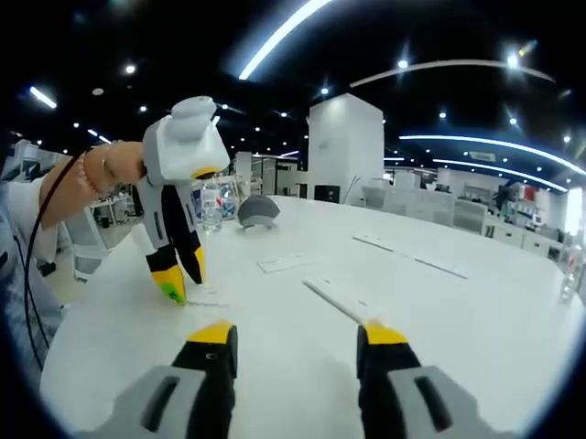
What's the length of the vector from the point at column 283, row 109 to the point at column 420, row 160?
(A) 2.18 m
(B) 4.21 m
B
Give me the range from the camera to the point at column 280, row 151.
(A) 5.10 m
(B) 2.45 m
A
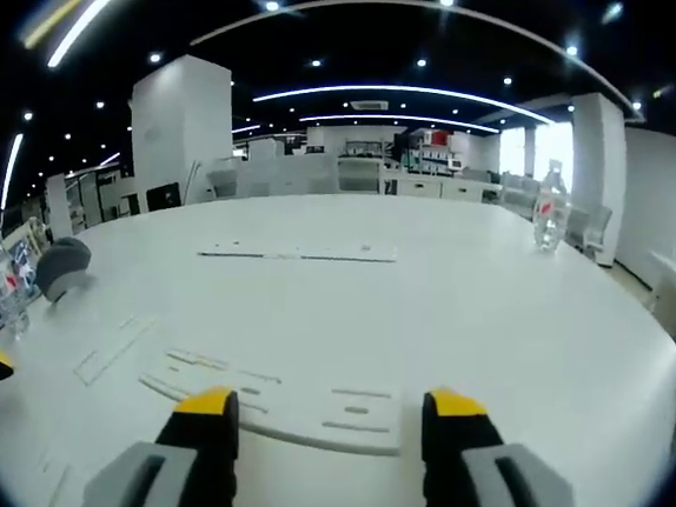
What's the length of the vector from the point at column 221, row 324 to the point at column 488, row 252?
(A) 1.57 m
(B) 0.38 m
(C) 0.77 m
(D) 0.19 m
B
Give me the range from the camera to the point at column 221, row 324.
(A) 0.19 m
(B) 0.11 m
A
